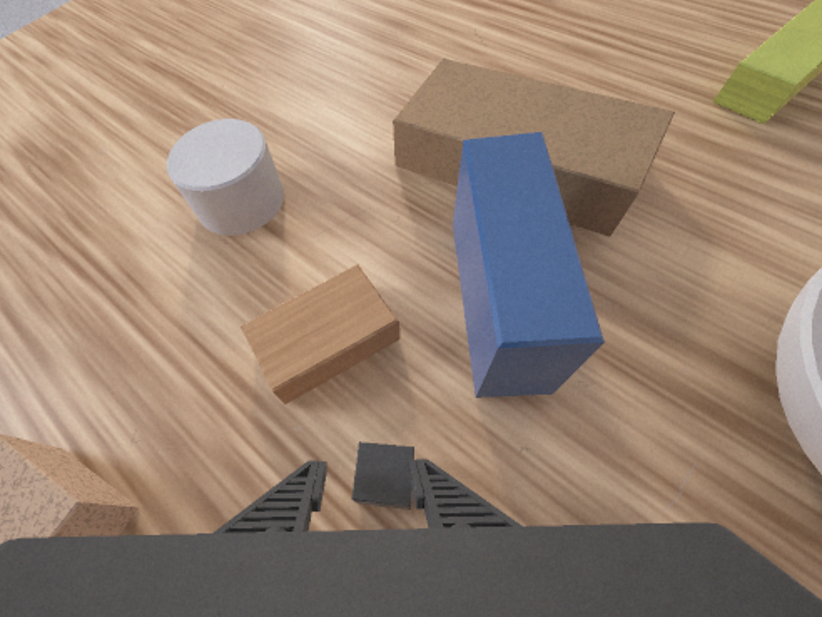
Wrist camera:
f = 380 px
the cylinder depth estimate - 181 millimetres
the block at (x=383, y=475) depth estimate - 131 millimetres
the block at (x=321, y=333) depth estimate - 158 millimetres
the block at (x=520, y=270) depth estimate - 125 millimetres
the block at (x=792, y=57) depth estimate - 194 millimetres
the spot at pixel (x=503, y=305) depth estimate - 120 millimetres
